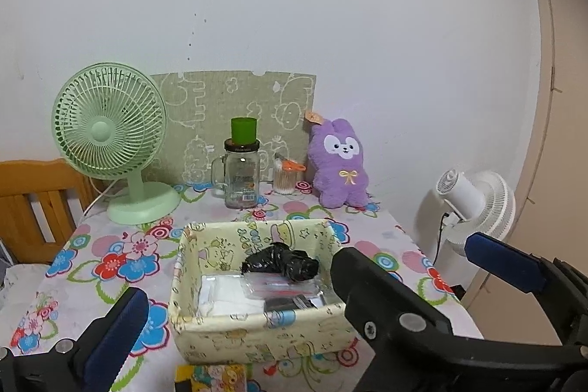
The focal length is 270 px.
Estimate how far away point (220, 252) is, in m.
0.358
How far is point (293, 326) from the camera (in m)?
0.233
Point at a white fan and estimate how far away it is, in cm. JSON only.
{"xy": [477, 205], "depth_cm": 59.2}
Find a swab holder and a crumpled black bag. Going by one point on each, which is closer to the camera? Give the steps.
Swab holder: pixel (283, 177), depth ~ 61.5 cm
Crumpled black bag: pixel (283, 264), depth ~ 32.7 cm
Comparison: 32.7 < 61.5
Closer to the camera: crumpled black bag
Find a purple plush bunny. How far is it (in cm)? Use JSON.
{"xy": [340, 162], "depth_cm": 56.7}
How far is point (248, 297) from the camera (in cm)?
31.9
